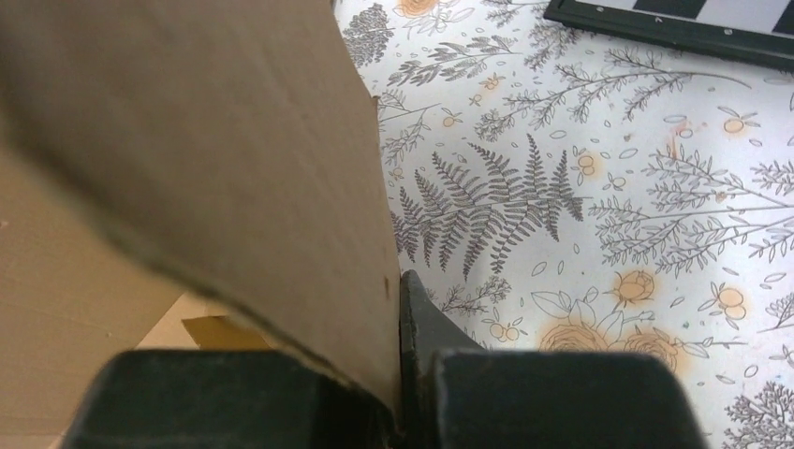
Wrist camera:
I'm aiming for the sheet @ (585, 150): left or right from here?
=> right
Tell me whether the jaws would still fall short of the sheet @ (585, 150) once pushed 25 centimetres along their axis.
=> no
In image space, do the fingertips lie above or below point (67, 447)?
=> above
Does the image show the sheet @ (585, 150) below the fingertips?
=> no
